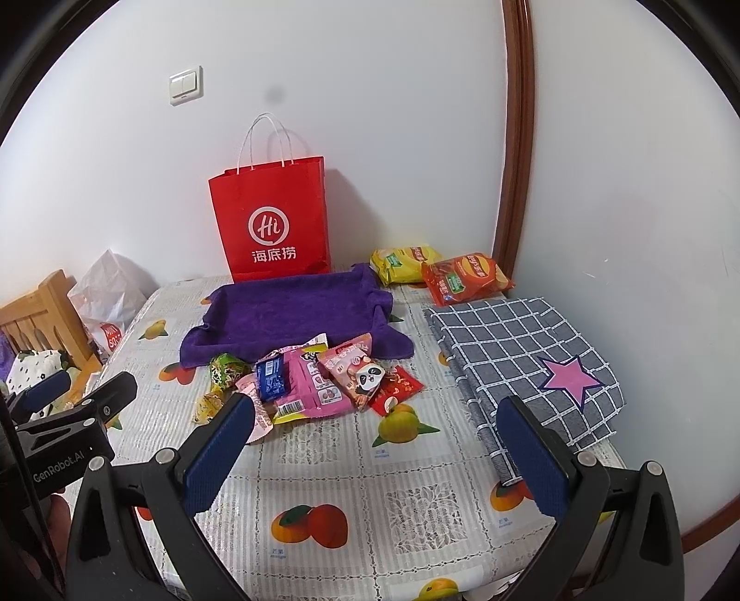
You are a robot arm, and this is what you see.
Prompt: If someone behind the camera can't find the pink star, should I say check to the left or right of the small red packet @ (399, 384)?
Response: right

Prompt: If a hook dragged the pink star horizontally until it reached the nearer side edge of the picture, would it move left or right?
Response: right

